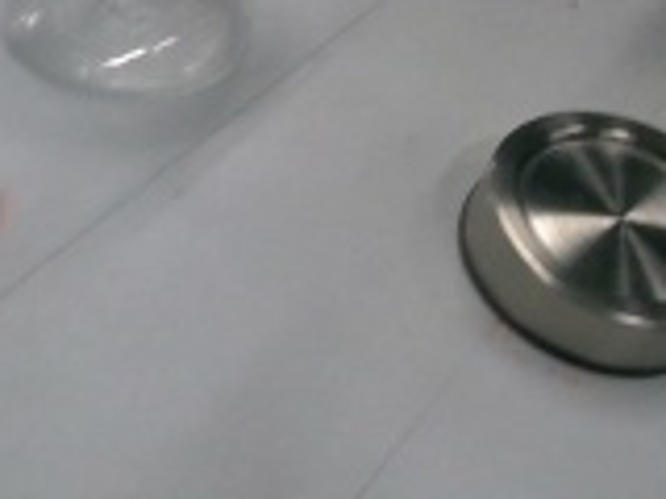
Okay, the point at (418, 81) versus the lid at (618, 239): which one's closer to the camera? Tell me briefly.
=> The lid at (618, 239), it seems.
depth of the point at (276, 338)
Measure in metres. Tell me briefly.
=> About 0.209 m from the camera.
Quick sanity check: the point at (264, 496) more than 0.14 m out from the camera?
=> yes
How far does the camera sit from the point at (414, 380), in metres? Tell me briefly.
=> Roughly 0.210 m.
